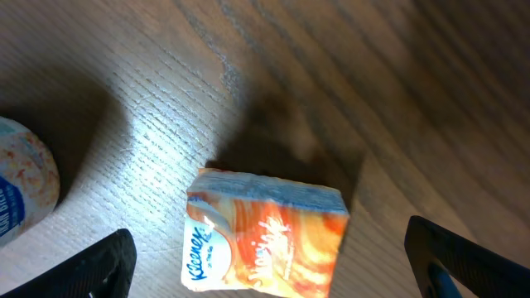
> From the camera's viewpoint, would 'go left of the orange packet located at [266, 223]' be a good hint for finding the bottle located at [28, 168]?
Yes
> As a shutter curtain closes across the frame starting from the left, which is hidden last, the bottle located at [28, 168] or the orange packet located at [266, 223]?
The orange packet
